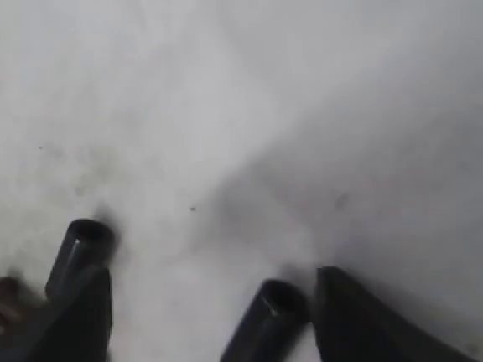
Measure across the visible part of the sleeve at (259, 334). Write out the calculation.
True span ≈ 1.8 cm
Opposite edges: (240, 323), (289, 353)
Span in the image = √((289 − 240)² + (353 − 323)²) = 57 px
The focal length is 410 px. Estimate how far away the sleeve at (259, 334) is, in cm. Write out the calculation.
Depth = focal length × true span ÷ span in the image = 410 × 1.8 ÷ 57 = 12.9 cm
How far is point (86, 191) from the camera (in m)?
0.179
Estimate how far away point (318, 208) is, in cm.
13.0
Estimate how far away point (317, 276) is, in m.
0.115
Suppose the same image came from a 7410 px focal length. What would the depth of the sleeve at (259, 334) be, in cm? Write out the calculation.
Depth = focal length × true span ÷ span in the image = 7410 × 1.8 ÷ 57 = 234.0 cm
